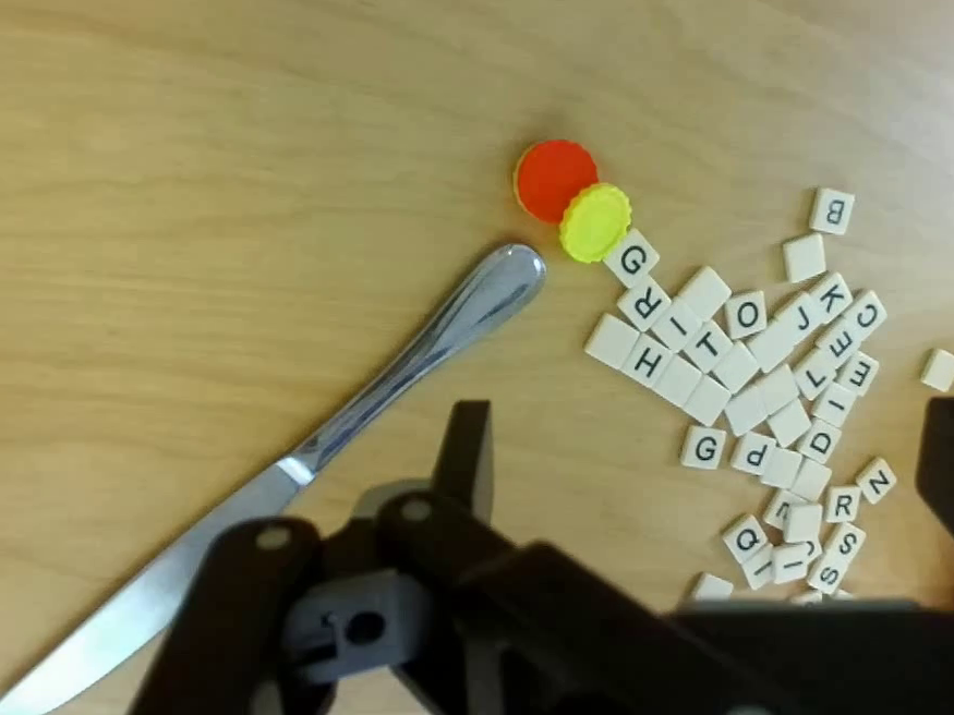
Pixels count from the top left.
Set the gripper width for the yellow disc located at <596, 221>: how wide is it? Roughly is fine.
Around 3 cm
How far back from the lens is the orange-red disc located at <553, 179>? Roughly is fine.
Around 30 cm
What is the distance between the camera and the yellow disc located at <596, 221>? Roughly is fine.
Around 31 cm
